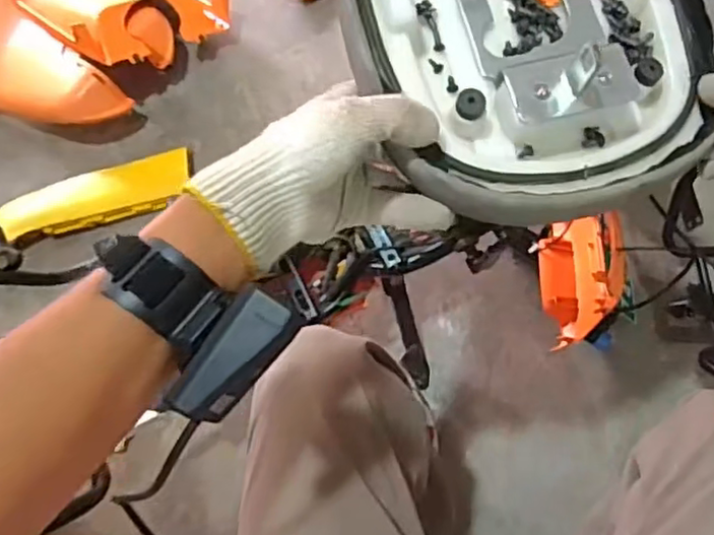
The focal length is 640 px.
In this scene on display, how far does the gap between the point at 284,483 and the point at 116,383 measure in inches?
9.10

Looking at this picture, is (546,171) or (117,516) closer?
(546,171)

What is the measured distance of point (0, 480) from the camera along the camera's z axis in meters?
0.320

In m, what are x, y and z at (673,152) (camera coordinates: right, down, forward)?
(0.225, -0.081, 0.416)

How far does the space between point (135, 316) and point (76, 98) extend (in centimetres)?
99.5

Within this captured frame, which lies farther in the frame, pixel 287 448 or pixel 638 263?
pixel 638 263

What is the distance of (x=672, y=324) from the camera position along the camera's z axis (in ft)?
3.109

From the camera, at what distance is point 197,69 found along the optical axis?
1.309 m

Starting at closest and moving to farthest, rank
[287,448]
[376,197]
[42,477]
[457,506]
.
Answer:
1. [42,477]
2. [376,197]
3. [287,448]
4. [457,506]

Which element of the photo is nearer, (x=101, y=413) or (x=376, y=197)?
(x=101, y=413)

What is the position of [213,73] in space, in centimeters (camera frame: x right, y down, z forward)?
(-26.8, -38.6, 130.0)

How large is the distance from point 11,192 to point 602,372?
1068 mm

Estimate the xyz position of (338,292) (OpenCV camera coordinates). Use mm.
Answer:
(-15, 29, 856)

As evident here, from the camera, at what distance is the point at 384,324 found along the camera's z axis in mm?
1055

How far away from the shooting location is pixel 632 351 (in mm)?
980

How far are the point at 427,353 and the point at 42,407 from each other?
0.745 meters

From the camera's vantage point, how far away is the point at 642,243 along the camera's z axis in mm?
1023

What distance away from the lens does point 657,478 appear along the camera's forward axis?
1.713 ft

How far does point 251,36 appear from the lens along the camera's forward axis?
1.303 meters

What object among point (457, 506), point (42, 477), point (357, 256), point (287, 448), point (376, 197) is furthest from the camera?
point (457, 506)

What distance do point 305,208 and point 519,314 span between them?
0.710 metres

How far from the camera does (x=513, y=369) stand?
1.001m

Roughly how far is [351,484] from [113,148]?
94.6 centimetres
